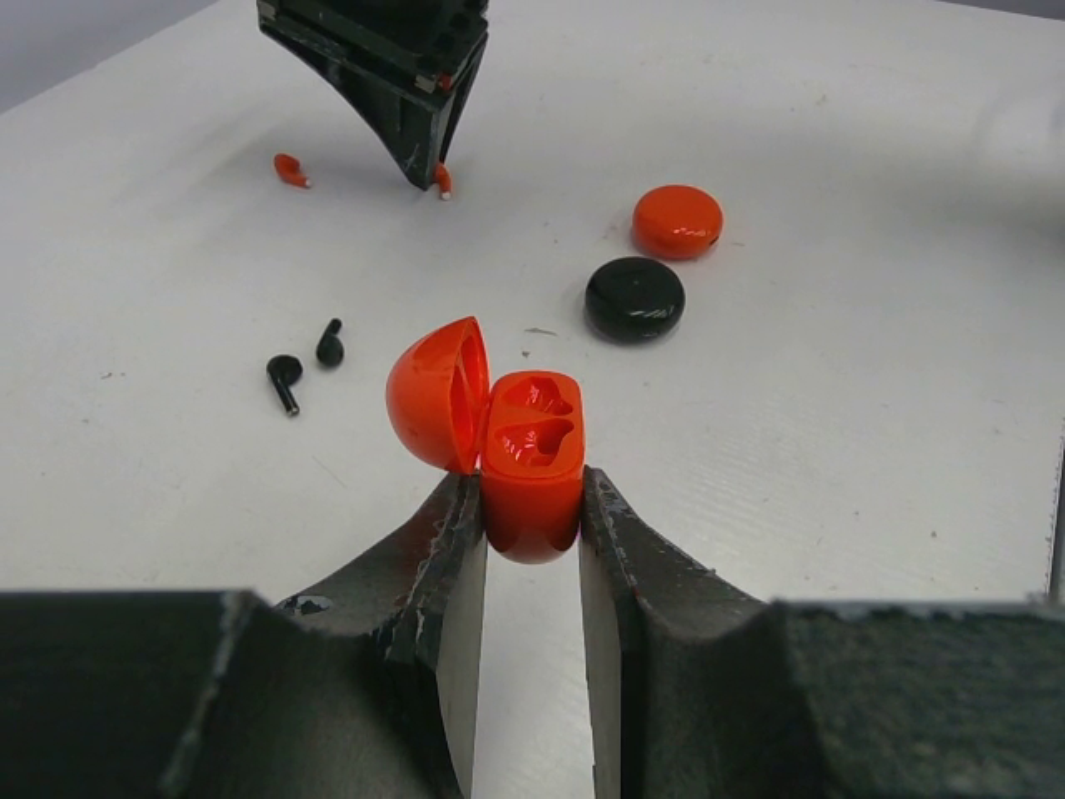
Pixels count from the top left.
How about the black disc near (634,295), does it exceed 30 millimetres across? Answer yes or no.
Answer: yes
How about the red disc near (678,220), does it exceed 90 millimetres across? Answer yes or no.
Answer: no
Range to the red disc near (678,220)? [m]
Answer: About 0.350 metres.
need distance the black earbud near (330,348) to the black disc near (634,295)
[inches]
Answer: Best guess: 5.9 inches.
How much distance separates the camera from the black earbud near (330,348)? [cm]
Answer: That's 31.6 centimetres.
